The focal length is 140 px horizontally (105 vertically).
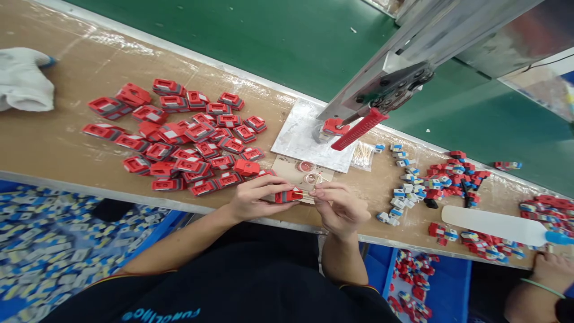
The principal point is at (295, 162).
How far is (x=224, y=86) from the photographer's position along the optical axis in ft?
1.042

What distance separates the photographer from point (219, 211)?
253 millimetres

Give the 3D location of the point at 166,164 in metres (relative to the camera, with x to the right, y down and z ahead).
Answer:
(-0.231, 0.005, 0.252)

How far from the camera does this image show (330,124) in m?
0.262

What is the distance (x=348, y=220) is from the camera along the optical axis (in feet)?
0.644

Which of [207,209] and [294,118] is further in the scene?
[294,118]

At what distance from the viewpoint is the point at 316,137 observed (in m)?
0.339

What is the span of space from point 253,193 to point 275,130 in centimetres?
20.8

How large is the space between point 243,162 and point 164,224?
30.4cm

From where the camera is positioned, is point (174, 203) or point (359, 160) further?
point (359, 160)

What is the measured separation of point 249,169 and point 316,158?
153 mm

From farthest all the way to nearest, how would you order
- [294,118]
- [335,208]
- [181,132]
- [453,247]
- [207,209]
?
[453,247] > [294,118] > [207,209] > [181,132] > [335,208]

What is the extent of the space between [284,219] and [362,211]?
19.6 cm

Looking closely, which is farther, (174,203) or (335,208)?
(174,203)

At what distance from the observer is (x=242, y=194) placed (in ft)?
0.678

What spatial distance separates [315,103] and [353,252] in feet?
1.424

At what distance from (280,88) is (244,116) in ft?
0.445

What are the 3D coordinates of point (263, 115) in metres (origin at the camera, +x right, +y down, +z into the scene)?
(-0.075, -0.149, 0.335)

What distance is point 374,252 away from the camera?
557 millimetres

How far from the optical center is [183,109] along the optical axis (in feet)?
0.923

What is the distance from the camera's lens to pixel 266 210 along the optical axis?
0.228 m

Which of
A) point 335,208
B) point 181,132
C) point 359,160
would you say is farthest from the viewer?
point 359,160

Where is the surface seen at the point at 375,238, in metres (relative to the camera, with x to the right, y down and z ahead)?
(0.210, 0.263, 0.367)
